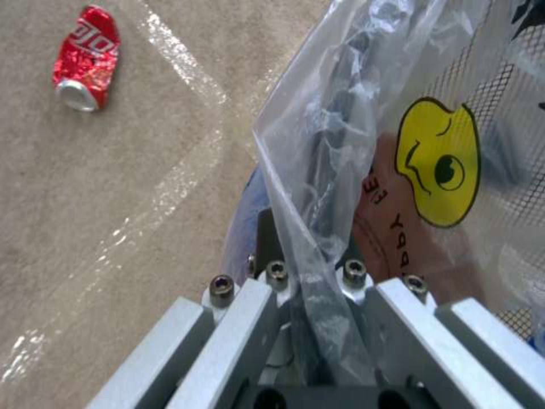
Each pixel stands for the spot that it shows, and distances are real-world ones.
* **direct distance pixel (173, 205)–pixel (355, 113):** 36.0cm
* **direct distance pixel (181, 135)–pixel (204, 124):** 4.1cm
* **direct distance pixel (531, 66)–pixel (70, 150):** 51.0cm
